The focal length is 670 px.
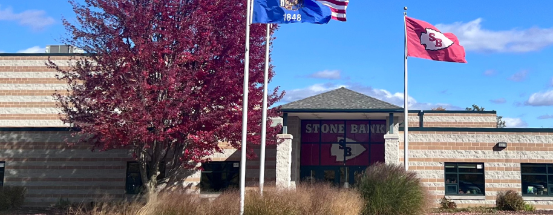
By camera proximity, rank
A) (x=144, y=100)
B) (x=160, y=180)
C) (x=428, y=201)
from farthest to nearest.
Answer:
(x=160, y=180) > (x=144, y=100) > (x=428, y=201)

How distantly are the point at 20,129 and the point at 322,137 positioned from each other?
13.9m

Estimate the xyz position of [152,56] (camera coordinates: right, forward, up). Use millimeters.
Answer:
(-4237, 24124, 1796)

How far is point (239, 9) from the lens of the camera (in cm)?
2492

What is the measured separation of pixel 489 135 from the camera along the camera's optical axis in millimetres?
29607

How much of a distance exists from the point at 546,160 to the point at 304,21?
1647 centimetres

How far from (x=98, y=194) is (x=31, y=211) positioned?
10.3ft

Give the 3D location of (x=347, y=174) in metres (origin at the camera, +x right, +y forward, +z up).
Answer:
(3.60, 33.91, -3.39)

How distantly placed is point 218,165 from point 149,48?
9257 mm

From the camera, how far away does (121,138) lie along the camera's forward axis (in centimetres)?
2408

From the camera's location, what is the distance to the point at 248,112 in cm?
2548

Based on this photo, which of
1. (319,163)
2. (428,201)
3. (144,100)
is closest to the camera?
(428,201)

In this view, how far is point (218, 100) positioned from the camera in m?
25.1

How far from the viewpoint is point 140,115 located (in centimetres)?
2353

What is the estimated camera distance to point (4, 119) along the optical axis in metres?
39.6

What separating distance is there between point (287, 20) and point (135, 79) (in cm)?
787

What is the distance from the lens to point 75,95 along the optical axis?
26.4 m

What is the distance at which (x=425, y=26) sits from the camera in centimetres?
2552

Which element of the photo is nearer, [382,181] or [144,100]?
[382,181]

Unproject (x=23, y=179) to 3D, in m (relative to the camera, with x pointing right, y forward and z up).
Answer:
(-11.18, 32.22, -3.19)

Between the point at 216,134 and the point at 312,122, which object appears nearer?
the point at 216,134

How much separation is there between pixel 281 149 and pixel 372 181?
10.6 metres
